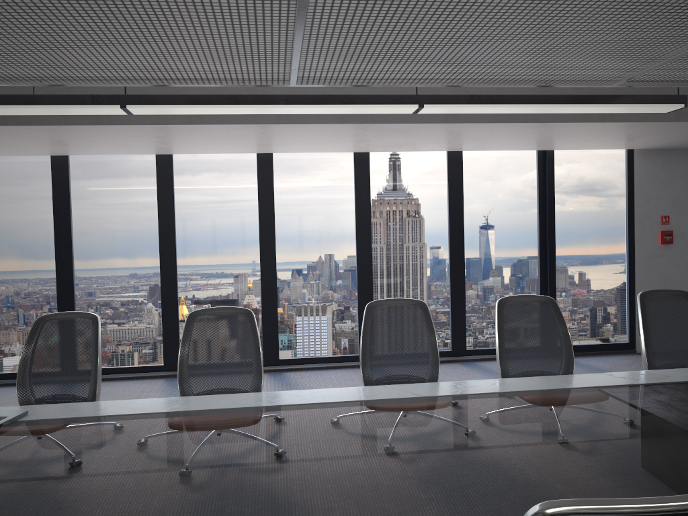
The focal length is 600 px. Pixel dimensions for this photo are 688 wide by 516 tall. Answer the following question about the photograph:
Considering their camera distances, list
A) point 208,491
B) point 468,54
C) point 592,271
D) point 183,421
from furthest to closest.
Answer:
point 592,271 > point 183,421 > point 468,54 > point 208,491

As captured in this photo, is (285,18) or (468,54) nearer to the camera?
(285,18)

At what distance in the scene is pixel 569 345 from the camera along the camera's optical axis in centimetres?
367

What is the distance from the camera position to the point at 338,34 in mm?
2198

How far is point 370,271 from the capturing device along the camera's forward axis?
7.18m

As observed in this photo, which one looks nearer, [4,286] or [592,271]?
[4,286]

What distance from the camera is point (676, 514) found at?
874mm

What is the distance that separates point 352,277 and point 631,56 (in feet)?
15.9

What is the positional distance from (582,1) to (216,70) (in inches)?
59.1

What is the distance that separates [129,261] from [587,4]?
19.6ft

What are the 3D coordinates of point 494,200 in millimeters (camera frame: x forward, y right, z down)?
(7350, 1852, -709)

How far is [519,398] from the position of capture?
2.94 meters

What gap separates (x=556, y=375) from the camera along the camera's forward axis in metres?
3.36

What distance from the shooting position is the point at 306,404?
9.62 ft

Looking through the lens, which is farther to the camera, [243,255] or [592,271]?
[592,271]

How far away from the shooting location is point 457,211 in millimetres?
7282

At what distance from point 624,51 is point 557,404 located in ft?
5.26

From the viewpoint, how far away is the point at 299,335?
7.12 metres

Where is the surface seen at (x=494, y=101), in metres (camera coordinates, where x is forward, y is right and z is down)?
(4.21, 1.06, -1.10)

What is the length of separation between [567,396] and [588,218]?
5.02 metres

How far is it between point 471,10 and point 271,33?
71 cm

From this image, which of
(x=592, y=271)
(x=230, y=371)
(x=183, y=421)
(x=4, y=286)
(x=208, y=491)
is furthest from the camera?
(x=592, y=271)

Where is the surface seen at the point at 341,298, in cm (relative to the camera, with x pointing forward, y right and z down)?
(717, -3, 49)
